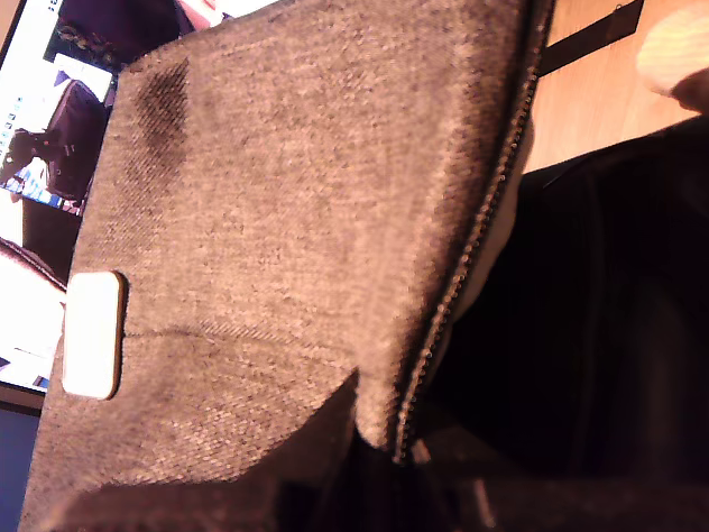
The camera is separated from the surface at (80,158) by 50.5cm.
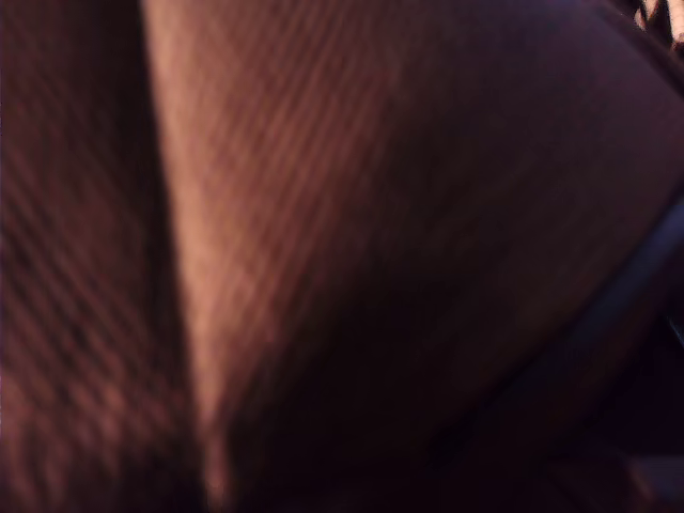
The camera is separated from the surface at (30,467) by 5.5cm.
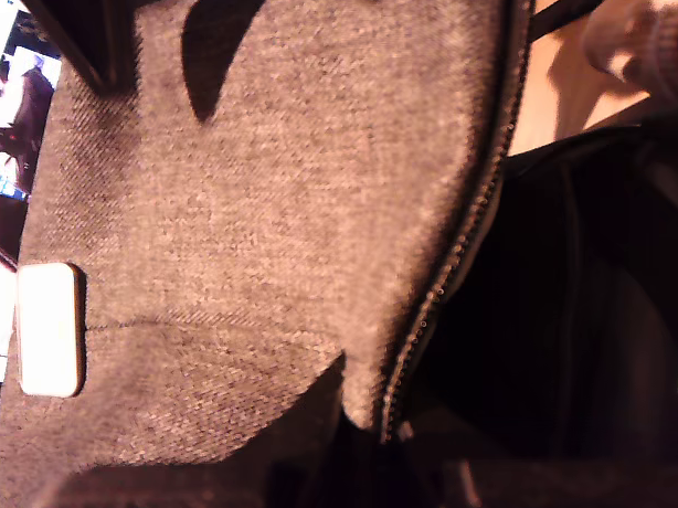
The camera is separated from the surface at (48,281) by 17.2cm.
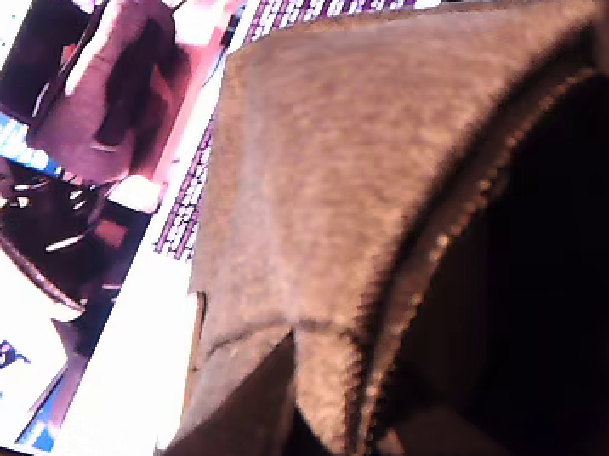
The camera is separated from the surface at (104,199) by 52.7cm.
